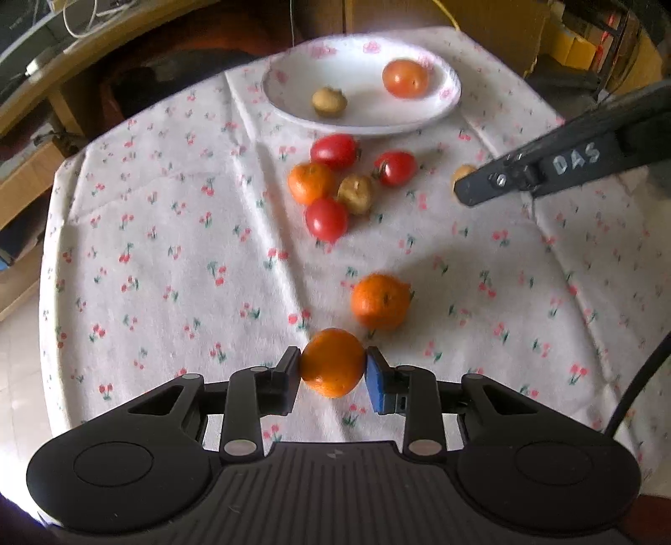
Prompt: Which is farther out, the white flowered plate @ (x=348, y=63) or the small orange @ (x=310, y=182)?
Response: white flowered plate

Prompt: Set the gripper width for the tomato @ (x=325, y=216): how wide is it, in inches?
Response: 1.1

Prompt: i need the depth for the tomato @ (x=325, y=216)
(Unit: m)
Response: 0.191

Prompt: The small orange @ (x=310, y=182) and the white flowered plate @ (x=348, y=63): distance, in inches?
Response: 7.3

